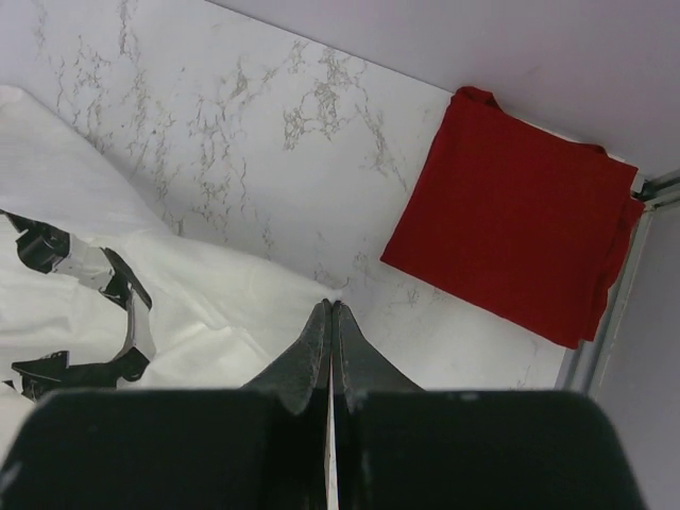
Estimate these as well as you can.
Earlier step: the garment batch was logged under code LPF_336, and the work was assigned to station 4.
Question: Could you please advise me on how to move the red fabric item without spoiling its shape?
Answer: Support it from underneath and keep it level so that its folds stay in place.

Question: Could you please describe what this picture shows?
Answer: A black gripper pinches a piece of white fabric on a marble-patterned surface, with a black and white robot arm part at the left and a neatly folded dark red cloth at the right.

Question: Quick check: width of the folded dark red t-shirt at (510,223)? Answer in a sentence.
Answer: The estimated width of the folded dark red t-shirt at (510,223) is 22.6cm.

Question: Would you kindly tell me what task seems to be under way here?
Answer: It looks like cloth items are being handled, most likely for folding laundry.

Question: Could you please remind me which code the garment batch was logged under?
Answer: LPF_336

